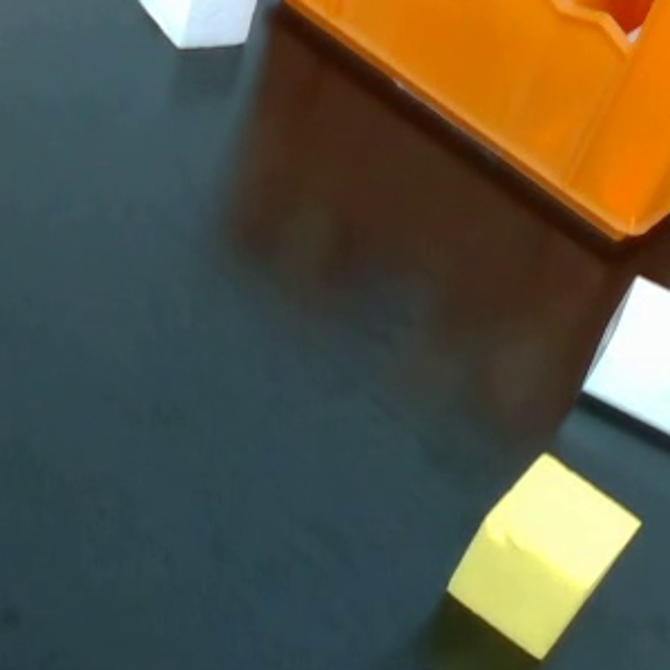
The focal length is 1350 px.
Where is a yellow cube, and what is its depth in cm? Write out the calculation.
Pixel: (546, 546)
Opposite edges: (490, 623), (589, 485)
Size in the image = √((589 − 490)² + (623 − 485)²) = 170 px
Actual size ≈ 5.0 cm
Distance from the camera = focal length × actual size ÷ size in the image = 1350 × 5.0 ÷ 170 = 39.7 cm
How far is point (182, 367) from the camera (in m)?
0.43
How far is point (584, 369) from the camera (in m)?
0.50
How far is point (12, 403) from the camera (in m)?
0.39
